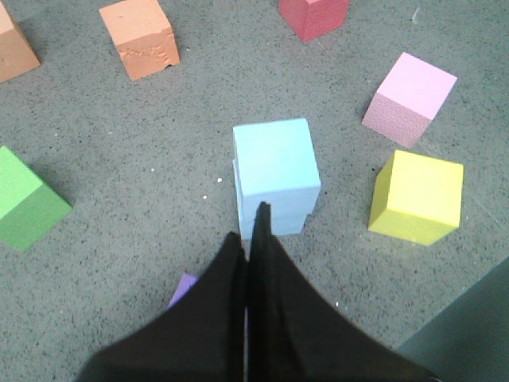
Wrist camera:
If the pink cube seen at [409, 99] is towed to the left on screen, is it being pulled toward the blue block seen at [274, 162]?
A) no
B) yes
B)

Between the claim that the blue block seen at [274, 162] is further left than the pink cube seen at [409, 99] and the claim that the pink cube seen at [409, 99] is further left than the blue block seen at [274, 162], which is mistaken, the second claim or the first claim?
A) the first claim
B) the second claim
B)

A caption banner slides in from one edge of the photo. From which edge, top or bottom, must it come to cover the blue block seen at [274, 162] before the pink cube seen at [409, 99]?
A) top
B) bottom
B)

